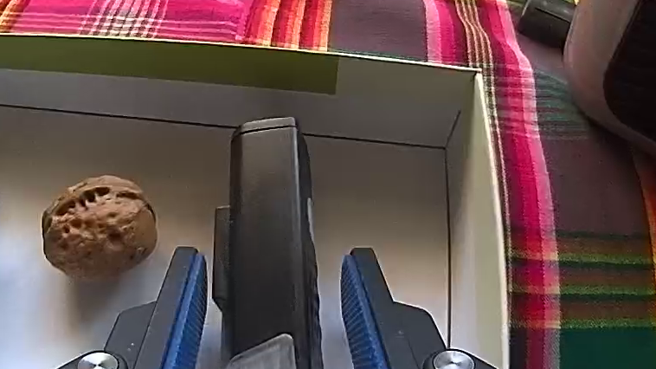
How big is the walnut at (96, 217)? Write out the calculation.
Actual span ≈ 2.4 cm
Endpoints: (89, 178), (107, 276)
Span in pixels = √((107 − 89)² + (276 − 178)²) = 100 px
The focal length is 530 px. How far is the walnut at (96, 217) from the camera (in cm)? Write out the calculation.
Distance = focal length × actual span / span in pixels = 530 × 2.4 / 100 = 12.7 cm
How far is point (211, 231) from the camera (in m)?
0.142
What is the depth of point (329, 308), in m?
0.129
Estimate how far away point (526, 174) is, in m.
0.152
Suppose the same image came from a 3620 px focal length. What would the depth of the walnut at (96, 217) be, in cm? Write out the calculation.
Distance = focal length × actual span / span in pixels = 3620 × 2.4 / 100 = 86.9 cm
